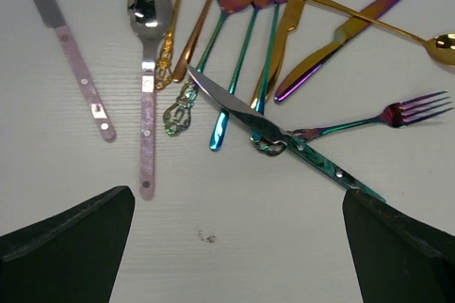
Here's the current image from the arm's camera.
Reading the image from its top edge downward, does the purple knife at pixel x=345, y=39 come before the purple-green fork at pixel x=378, y=119?
yes
A crop window starts centred on the image; to move it farther from the gold spoon at pixel x=453, y=49, should it slide left or right?
left
Measuring horizontal pixel position from the image's left edge, is the pink-handled knife at pixel x=61, y=35 farther from that edge than the gold spoon at pixel x=453, y=49?
no
If the silver spoon at pixel x=149, y=2 were moved slightly rightward in the frame, would it get farther from the purple-green fork at pixel x=378, y=119 in the image?
no
If this image were shown on a transparent display and viewed from its back, is the purple knife at pixel x=345, y=39 to the right or left of the blue-green knife at pixel x=236, y=107?
left
With pixel x growing to the right, is the silver spoon at pixel x=149, y=2's x-coordinate smaller or larger than the gripper's in the camera image?
smaller
